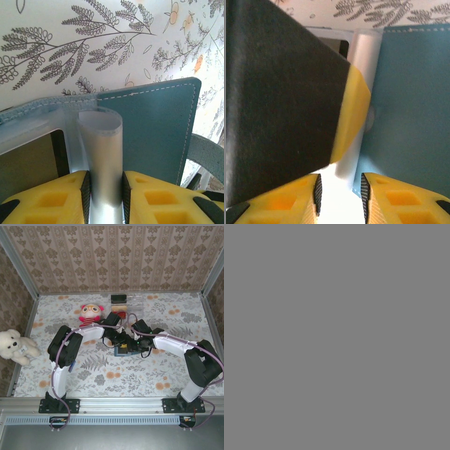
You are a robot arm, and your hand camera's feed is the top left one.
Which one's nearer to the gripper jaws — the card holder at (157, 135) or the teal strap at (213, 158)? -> The card holder.
